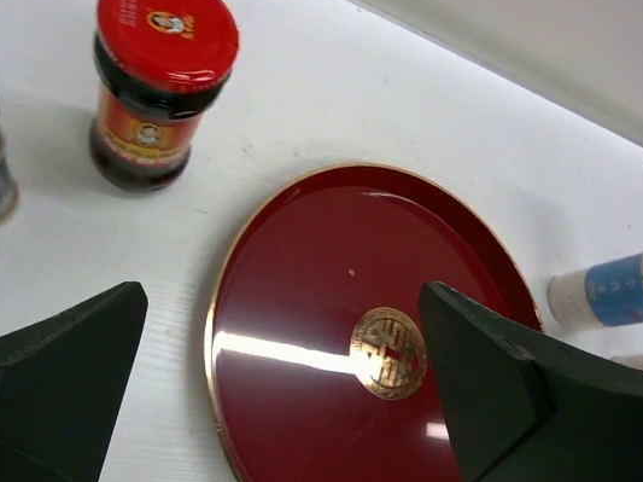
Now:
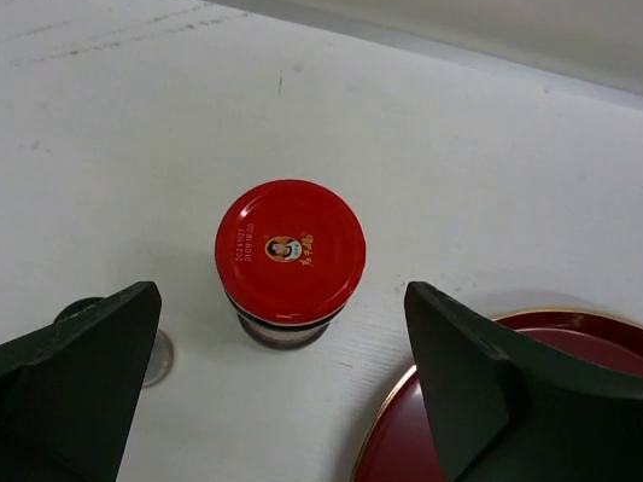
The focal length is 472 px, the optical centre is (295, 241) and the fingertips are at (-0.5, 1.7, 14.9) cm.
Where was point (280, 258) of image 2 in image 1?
[163, 29]
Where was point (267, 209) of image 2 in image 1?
out of view
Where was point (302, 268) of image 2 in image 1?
[183, 41]
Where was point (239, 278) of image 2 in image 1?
[123, 37]
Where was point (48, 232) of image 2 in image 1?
out of view
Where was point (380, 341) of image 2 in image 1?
[233, 190]
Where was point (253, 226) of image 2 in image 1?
out of view
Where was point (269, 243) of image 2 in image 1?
[152, 15]
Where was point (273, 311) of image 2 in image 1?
[155, 68]
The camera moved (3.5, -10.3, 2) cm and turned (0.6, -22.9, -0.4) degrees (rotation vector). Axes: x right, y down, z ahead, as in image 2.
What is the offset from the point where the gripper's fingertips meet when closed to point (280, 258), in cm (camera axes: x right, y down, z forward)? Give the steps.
Same point in image 1: (163, 29)
Lens distortion: small
With the camera's turn undone = (163, 29) rotated by (-0.6, 22.9, 0.4) degrees = (357, 41)
Shift in y = 41 - 258 = -217 px
Pixels from centre = 41 - 241 = -200 px
Depth = (focal length * move down - pixels from centre * move ahead) / shift = (472 * (-10.3) - (-200) * 2) / (-217) = (-4861.6 - (-400)) / (-217) = -4461.6 / (-217) = 20.6 cm
Right of the camera = (x - centre x) * depth / focal length = (280 - 295) * 20.6 / 472 = -0.7 cm
Down from the camera = (y - centre y) * depth / focal length = (258 - 241) * 20.6 / 472 = 0.7 cm
From the fingertips = (right, down, depth) - fingertips = (-0.7, 0.7, 20.6) - (-0.5, 1.7, 14.9) = (-0.2, -1.0, 5.7) cm
Would the fingertips close on that exact spot? no
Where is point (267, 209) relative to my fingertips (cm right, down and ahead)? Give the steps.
Same point in image 1: out of view, so can't triangulate
Depth by eye: about 20.9 cm
Right of the camera = (x - centre x) * depth / focal length = (267 - 295) * 20.9 / 472 = -1.2 cm
Down from the camera = (y - centre y) * depth / focal length = (209 - 241) * 20.9 / 472 = -1.4 cm
From the fingertips = (right, down, depth) - fingertips = (-1.2, -1.4, 20.9) - (-0.5, 1.7, 14.9) = (-0.7, -3.1, 6.0) cm
Would the fingertips close on that exact spot? no
